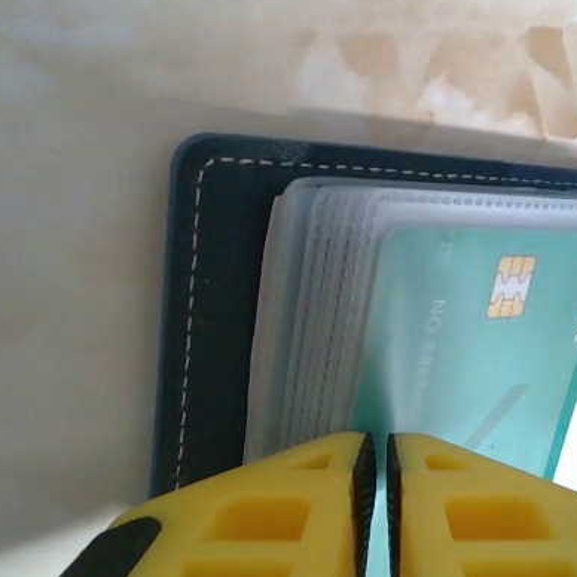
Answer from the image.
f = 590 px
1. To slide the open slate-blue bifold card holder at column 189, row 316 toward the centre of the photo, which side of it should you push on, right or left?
left
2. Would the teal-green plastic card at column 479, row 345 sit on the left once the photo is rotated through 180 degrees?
yes
